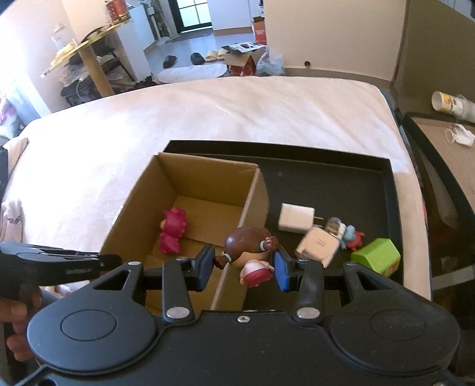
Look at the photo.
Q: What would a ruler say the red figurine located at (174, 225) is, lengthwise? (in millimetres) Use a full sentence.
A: Measured end to end, the red figurine located at (174, 225) is approximately 62 mm.
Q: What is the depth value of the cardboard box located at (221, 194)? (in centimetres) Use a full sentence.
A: The depth of the cardboard box located at (221, 194) is 31.2 cm.
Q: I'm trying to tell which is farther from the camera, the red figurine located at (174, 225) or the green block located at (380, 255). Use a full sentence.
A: When the red figurine located at (174, 225) and the green block located at (380, 255) are compared by camera distance, the farther is the red figurine.
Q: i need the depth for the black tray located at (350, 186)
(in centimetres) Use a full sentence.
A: In camera coordinates, the black tray located at (350, 186) has a depth of 32.7 cm.
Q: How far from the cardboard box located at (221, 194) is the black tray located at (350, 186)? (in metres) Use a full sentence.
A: Measured point to point, the black tray located at (350, 186) and the cardboard box located at (221, 194) are 0.203 m apart.
